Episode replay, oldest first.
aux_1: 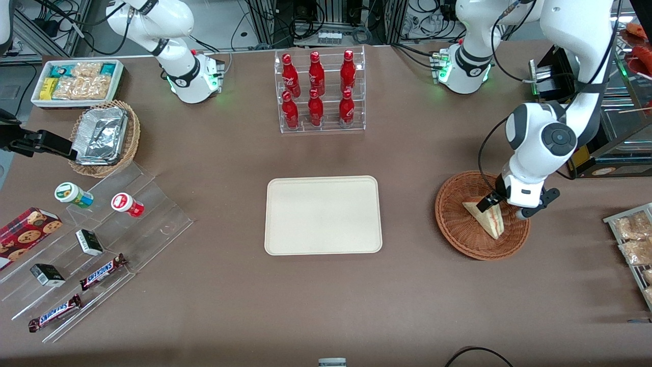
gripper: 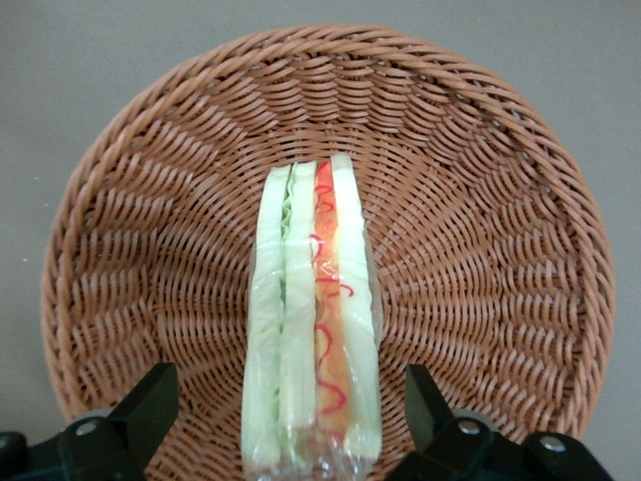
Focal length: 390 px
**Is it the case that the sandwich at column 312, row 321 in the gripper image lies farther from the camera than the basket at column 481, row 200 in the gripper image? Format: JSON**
{"answer": false}

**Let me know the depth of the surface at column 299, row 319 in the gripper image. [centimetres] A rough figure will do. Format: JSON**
{"answer_cm": 15}

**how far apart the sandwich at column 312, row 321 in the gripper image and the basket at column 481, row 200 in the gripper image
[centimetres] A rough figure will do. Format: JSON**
{"answer_cm": 14}

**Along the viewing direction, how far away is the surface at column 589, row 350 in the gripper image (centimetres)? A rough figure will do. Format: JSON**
{"answer_cm": 20}

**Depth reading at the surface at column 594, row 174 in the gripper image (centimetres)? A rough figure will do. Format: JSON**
{"answer_cm": 25}

